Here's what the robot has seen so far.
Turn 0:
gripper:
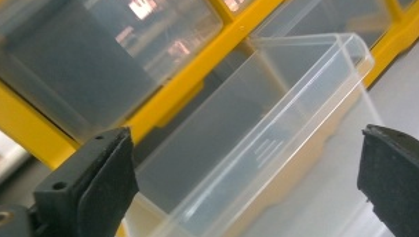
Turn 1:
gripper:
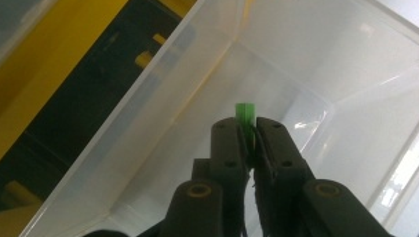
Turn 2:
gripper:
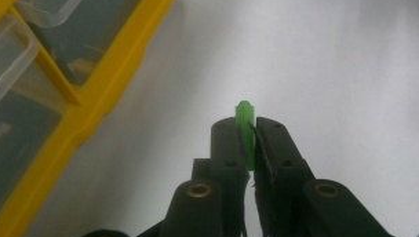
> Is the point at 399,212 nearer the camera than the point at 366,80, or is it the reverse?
the point at 399,212
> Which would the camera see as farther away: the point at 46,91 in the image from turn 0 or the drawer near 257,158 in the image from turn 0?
the point at 46,91 in the image from turn 0
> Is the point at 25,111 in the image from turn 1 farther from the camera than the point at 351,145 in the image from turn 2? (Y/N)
N
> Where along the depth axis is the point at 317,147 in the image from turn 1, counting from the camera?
17.7 cm
